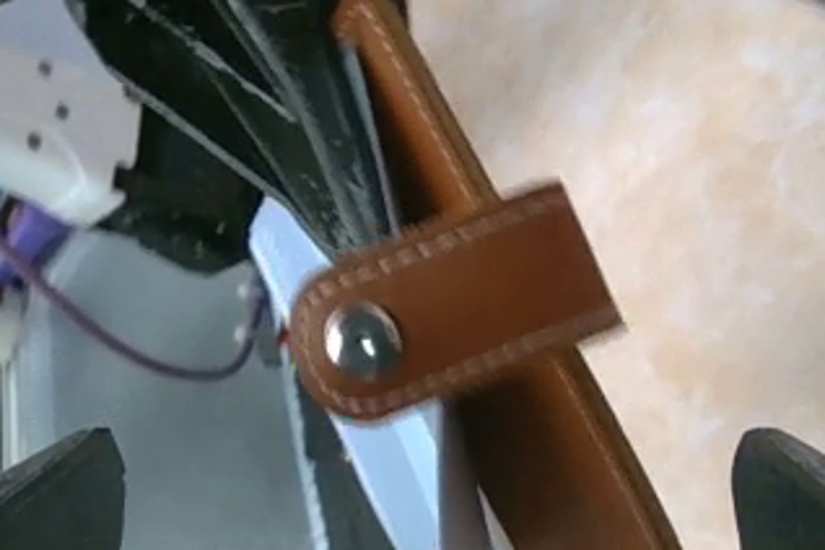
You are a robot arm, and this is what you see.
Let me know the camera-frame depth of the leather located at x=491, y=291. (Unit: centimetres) 14.1
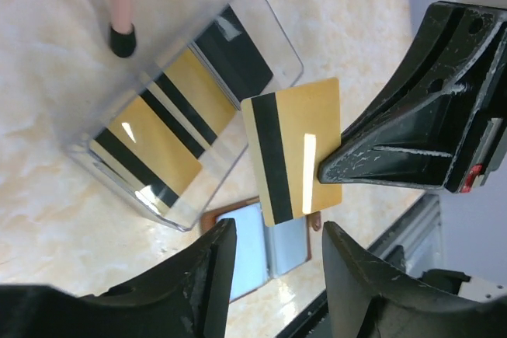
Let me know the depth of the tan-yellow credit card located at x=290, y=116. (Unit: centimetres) 17.9
